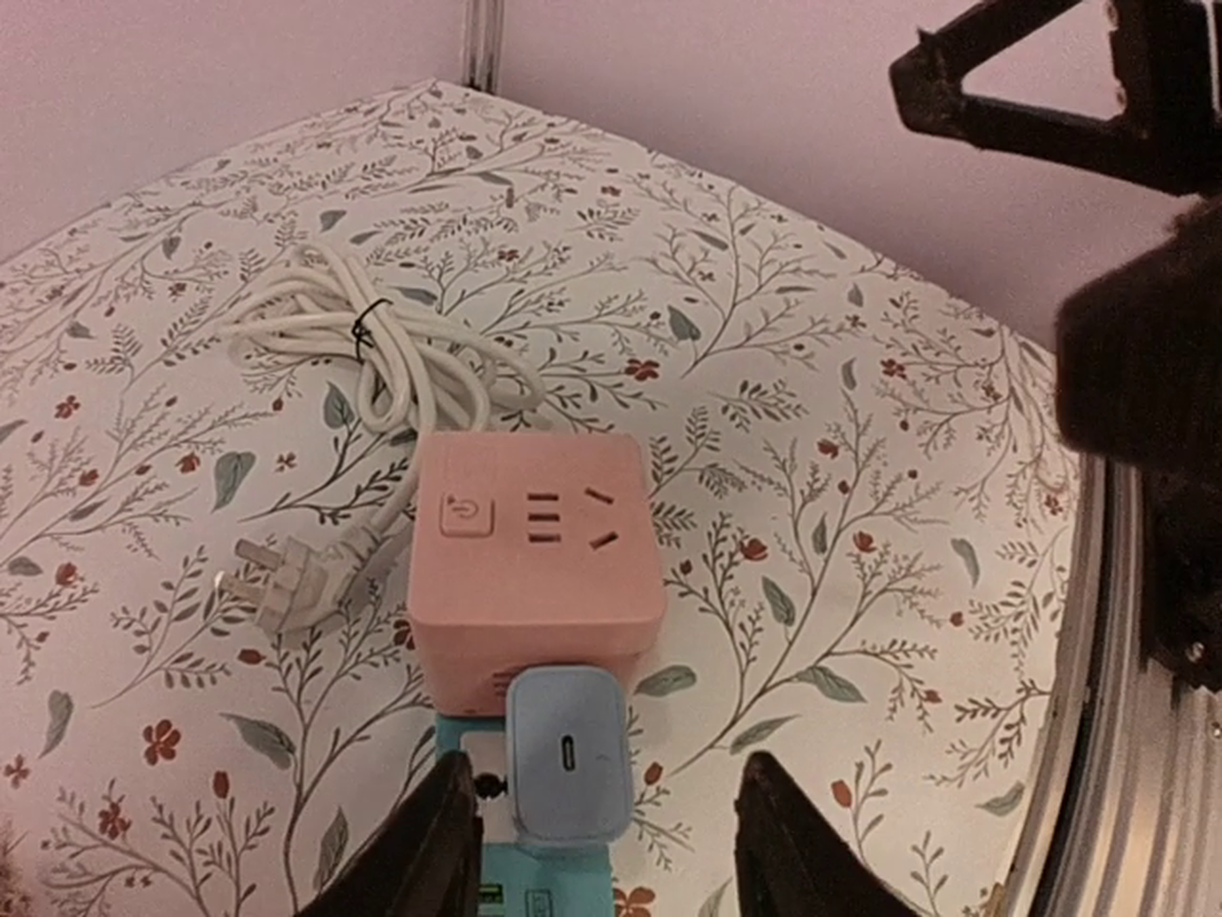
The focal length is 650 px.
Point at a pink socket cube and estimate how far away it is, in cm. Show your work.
Position in the image: (537, 562)
Opposite edges: (412, 576), (662, 570)
Size in the image = √((662 − 412)² + (576 − 570)²) = 250 px
Real size ≈ 5.8 cm
Distance = focal length × real size ÷ size in the image = 650 × 5.8 ÷ 250 = 15.1 cm
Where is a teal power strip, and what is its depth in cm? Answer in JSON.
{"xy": [524, 883], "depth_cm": 14.8}
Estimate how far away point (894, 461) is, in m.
0.32
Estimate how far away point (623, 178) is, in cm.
49.0
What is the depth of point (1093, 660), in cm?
25.1
